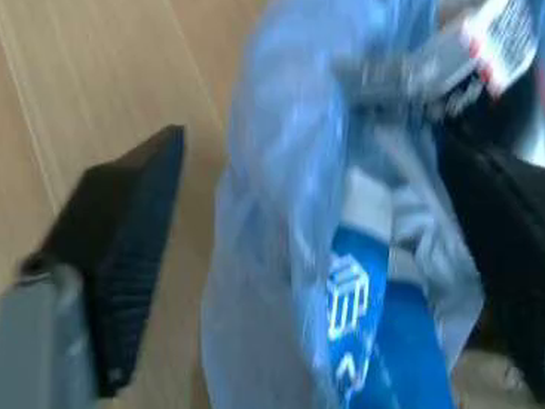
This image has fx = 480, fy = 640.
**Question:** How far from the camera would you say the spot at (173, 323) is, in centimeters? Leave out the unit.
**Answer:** 38.6

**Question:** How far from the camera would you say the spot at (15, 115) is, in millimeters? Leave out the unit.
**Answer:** 404

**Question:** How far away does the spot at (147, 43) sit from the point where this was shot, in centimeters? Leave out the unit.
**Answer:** 44.3

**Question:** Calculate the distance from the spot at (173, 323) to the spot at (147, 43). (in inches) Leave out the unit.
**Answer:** 7.7

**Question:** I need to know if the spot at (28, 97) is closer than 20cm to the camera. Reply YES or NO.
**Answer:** NO.

